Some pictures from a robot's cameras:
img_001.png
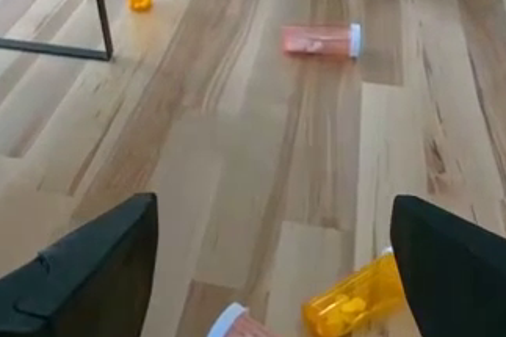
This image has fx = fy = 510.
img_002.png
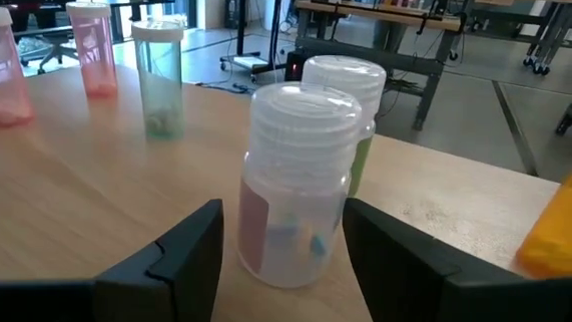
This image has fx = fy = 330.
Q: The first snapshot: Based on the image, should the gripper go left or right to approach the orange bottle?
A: Right
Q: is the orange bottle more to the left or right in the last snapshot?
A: Right
